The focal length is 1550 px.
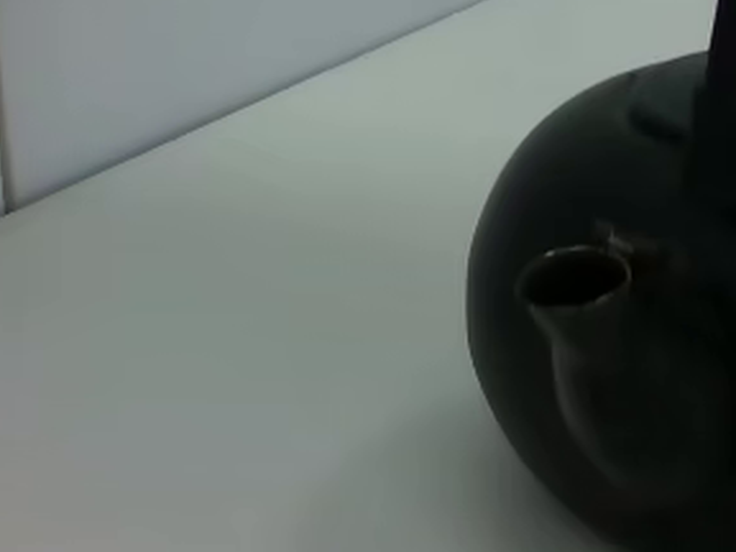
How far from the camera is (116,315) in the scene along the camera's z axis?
44.0 centimetres

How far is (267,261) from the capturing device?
0.47 metres

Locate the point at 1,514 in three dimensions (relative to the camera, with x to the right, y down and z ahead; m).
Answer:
(-0.081, 0.053, 0.346)

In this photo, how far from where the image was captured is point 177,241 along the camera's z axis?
0.49 meters

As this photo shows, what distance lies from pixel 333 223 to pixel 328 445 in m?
0.14

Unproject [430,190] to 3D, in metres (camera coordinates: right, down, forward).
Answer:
(0.021, -0.029, 0.527)

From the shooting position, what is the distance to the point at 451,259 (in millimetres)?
470

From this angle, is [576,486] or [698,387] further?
[576,486]

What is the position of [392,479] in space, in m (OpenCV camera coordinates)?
(0.005, 0.046, 0.356)

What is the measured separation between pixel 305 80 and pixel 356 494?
33.0 cm

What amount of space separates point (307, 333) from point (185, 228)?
0.09m

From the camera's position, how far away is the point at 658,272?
259 mm

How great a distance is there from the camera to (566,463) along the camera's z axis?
315 millimetres

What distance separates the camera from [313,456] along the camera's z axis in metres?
0.36

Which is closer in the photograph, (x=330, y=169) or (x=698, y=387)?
(x=698, y=387)

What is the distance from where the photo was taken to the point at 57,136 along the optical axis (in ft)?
1.75

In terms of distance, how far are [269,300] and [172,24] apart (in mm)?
166

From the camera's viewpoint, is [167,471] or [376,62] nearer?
[167,471]

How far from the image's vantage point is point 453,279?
456 mm

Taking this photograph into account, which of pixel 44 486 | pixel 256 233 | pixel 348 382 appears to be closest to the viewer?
pixel 44 486

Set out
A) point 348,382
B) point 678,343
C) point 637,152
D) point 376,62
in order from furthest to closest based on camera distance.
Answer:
1. point 376,62
2. point 348,382
3. point 637,152
4. point 678,343

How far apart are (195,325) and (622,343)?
0.666ft

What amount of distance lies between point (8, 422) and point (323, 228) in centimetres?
14.5
